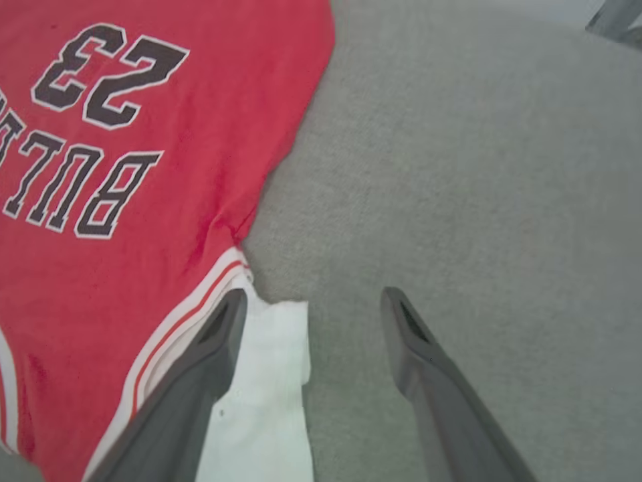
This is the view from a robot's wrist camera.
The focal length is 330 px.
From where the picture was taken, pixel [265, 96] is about 23.1 cm away.
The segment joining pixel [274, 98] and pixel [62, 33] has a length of 18.0 cm.
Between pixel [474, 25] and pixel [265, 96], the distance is 18.8 cm.
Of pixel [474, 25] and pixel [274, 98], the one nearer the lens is pixel [274, 98].
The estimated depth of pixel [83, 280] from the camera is 19.6 cm.
